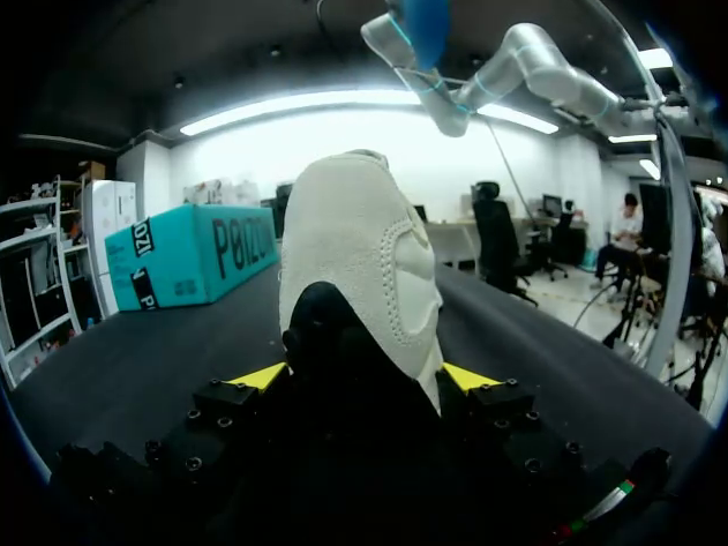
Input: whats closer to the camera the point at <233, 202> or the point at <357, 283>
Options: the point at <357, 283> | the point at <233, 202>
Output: the point at <357, 283>
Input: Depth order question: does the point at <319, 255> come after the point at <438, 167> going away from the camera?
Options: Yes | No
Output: No
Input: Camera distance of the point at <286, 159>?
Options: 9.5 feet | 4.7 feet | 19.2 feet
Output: 9.5 feet
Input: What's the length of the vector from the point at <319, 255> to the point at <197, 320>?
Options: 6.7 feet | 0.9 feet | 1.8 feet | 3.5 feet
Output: 0.9 feet
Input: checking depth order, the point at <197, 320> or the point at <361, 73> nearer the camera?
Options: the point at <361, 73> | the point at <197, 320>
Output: the point at <197, 320>
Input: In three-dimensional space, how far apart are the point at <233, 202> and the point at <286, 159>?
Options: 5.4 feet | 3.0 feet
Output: 3.0 feet
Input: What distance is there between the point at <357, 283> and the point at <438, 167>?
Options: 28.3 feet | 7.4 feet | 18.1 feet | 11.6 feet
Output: 11.6 feet
